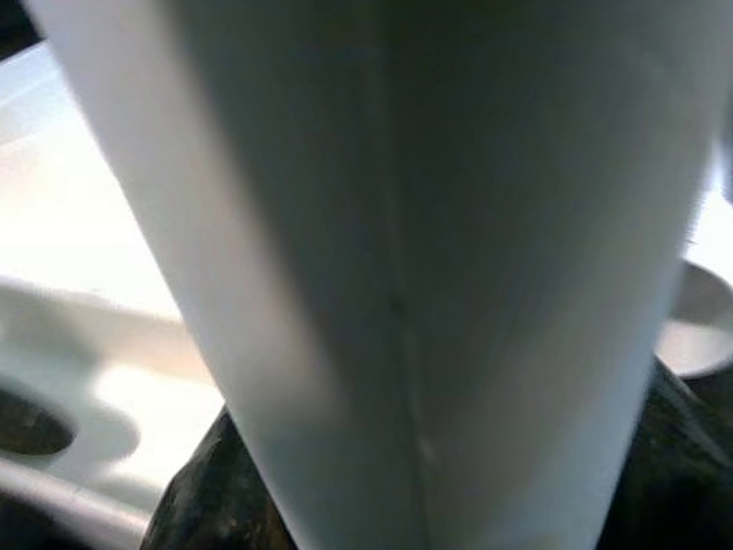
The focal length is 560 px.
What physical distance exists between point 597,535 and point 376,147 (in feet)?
0.167

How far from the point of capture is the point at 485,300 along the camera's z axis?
5.3 centimetres

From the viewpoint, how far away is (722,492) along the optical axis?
56 mm

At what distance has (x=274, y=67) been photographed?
0.047 m

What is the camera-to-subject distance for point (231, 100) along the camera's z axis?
0.050 m

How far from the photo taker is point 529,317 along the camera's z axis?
55 millimetres

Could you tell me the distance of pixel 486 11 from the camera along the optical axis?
0.144ft

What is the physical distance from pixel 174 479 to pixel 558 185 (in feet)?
0.176

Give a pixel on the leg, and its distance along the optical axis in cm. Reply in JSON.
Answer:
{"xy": [446, 234], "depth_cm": 5.0}

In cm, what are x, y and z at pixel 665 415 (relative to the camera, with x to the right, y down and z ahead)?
(3.4, 1.6, 6.2)

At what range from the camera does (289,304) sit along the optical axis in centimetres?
5.7

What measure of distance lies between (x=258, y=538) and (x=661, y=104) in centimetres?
6.4

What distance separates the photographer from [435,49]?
44 millimetres

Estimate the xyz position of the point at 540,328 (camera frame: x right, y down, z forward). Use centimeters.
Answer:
(1.7, 0.5, 5.6)
